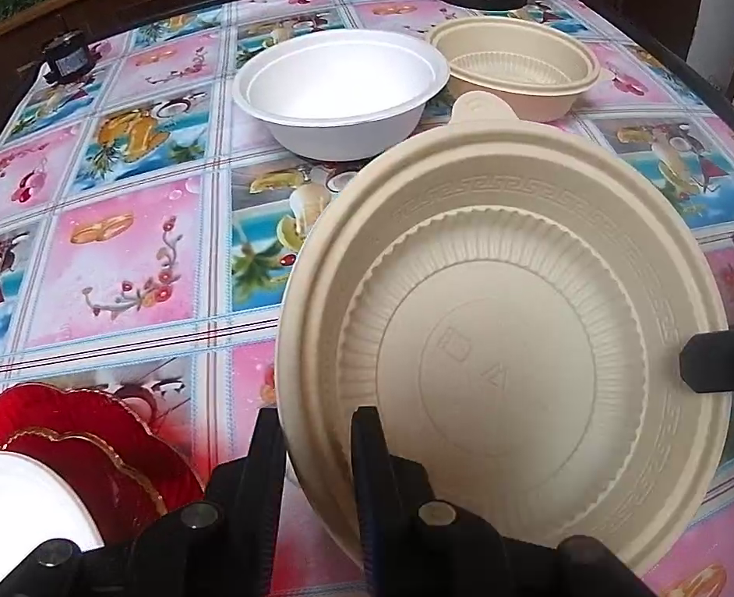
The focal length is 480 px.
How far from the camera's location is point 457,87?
0.33m

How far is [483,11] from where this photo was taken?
1.619 feet

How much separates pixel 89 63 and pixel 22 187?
0.791ft

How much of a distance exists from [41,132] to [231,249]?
0.33 m

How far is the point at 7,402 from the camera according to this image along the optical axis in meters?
0.18

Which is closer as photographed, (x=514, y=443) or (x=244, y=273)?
(x=514, y=443)

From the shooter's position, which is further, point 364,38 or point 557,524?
point 364,38

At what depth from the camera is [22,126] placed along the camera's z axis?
0.43 metres

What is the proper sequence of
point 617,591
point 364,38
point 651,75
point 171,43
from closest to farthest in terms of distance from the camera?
point 617,591
point 364,38
point 651,75
point 171,43

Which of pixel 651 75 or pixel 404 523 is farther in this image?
pixel 651 75

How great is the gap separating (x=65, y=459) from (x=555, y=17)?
0.64 m

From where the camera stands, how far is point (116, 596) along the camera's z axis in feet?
0.20

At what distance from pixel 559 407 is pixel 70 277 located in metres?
0.30

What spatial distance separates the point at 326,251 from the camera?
13.1cm

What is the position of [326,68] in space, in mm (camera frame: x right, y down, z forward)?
(-30, -184, 352)

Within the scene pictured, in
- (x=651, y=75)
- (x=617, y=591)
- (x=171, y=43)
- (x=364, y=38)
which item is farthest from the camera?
(x=171, y=43)

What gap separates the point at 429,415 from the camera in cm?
15.9

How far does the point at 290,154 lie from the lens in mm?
331

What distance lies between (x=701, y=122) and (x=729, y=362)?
0.37 metres

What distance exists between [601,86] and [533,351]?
13.75 inches

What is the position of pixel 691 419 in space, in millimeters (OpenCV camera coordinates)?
(110, 40, 131)

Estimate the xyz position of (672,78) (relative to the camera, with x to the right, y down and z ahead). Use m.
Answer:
(0.336, -0.233, 0.401)

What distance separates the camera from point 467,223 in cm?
16.3
